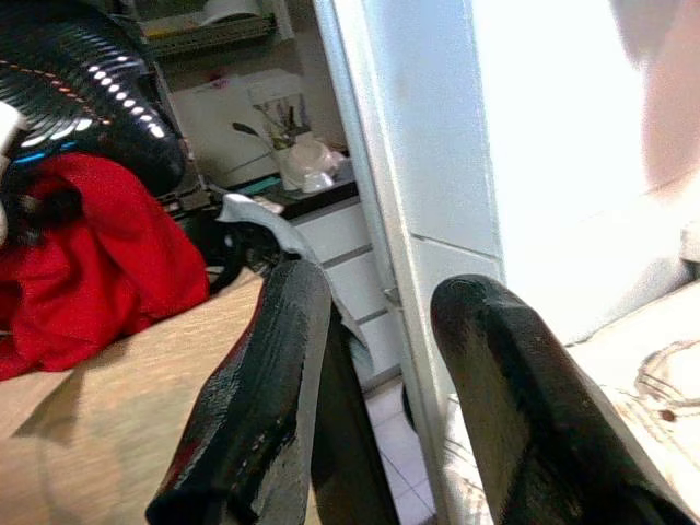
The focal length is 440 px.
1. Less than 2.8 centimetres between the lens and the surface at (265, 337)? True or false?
false
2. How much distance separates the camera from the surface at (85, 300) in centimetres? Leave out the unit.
38.5
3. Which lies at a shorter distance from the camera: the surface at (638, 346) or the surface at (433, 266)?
surface at (638, 346)
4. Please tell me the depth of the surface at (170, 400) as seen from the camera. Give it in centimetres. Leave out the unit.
43.3
